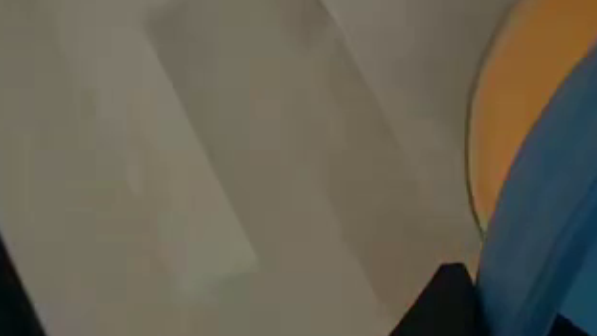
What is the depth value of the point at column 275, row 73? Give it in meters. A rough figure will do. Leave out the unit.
0.31
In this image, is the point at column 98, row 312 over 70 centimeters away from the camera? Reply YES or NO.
NO
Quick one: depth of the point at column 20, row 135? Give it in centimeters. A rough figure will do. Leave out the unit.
35
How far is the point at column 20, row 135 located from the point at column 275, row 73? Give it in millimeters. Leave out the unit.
141
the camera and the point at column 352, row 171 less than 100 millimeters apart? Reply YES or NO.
NO
